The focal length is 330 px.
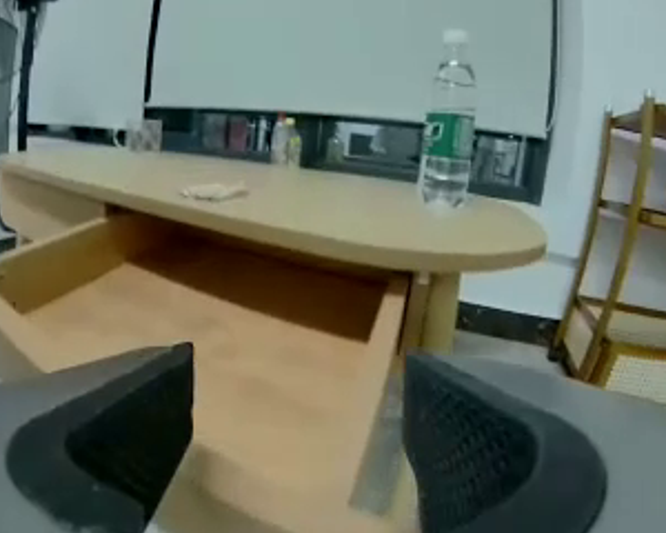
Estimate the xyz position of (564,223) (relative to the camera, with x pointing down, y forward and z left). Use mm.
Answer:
(-94, 847, -647)

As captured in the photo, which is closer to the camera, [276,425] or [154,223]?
[276,425]

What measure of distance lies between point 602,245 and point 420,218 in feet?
2.73

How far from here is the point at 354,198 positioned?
1.374 feet

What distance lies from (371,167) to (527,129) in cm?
59.6

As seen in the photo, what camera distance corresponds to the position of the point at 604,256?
84.1 centimetres

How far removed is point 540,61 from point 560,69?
7.5 centimetres

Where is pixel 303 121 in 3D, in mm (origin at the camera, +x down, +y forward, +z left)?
(-572, 1238, 115)

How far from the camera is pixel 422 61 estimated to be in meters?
0.99

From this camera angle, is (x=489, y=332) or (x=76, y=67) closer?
(x=489, y=332)

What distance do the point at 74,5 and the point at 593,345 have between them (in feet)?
9.65

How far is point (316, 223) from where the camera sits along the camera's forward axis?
0.28 m

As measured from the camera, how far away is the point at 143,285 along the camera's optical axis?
346 mm

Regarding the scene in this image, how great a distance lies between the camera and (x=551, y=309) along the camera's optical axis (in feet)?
3.13

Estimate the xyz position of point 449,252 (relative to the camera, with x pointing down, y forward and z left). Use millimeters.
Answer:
(-9, 240, -84)

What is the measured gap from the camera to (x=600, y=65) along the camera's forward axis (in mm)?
677

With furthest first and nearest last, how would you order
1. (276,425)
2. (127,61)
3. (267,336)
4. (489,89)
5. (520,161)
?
(127,61) > (520,161) > (489,89) > (267,336) > (276,425)

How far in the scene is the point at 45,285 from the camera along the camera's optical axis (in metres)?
0.27

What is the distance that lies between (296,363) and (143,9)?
1887 mm

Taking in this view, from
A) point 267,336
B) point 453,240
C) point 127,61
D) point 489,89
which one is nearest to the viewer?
point 453,240

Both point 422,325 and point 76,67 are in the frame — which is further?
point 76,67

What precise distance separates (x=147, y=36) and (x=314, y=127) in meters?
1.01

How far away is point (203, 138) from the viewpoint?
56.30 inches
